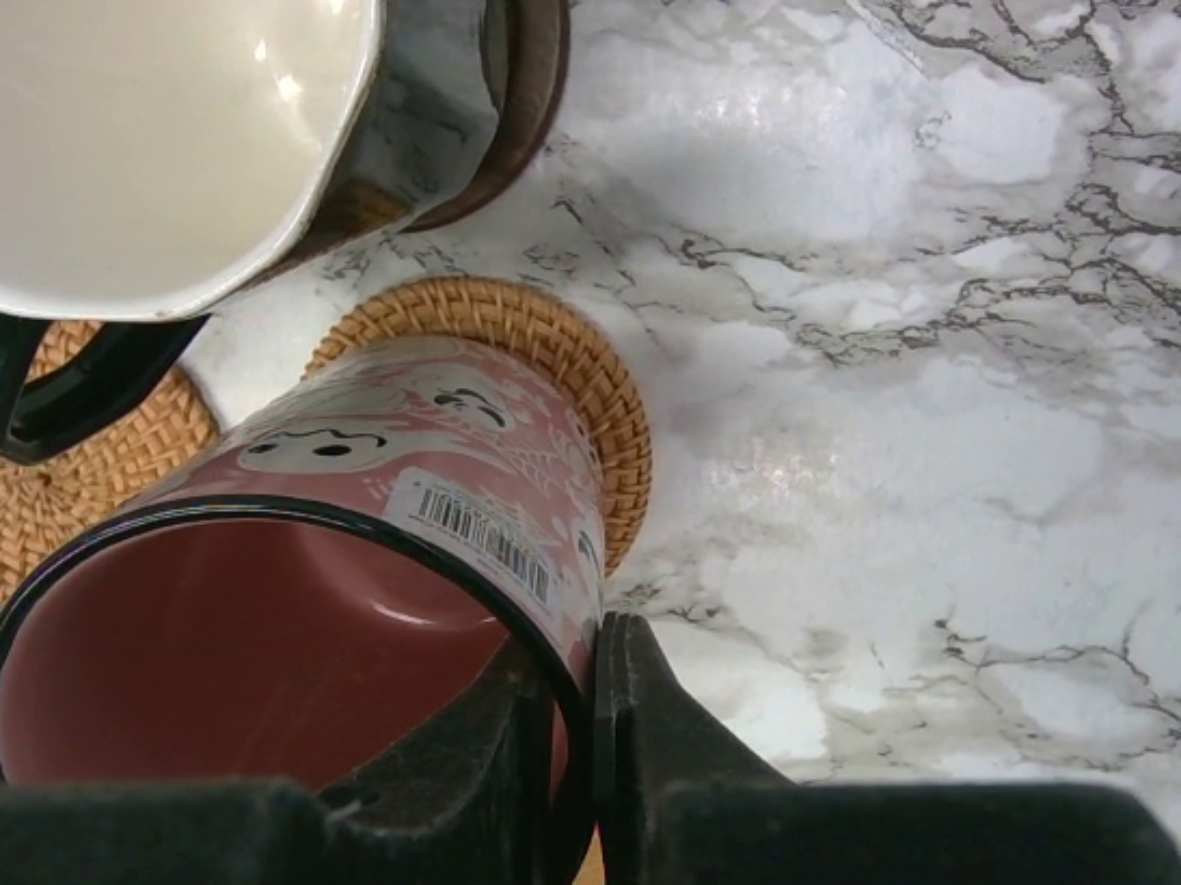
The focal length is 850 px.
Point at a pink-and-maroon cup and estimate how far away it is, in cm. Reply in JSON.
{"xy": [320, 581], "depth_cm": 19.7}
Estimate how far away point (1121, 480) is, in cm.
22.5
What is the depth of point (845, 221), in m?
0.207
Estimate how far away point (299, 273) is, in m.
0.222
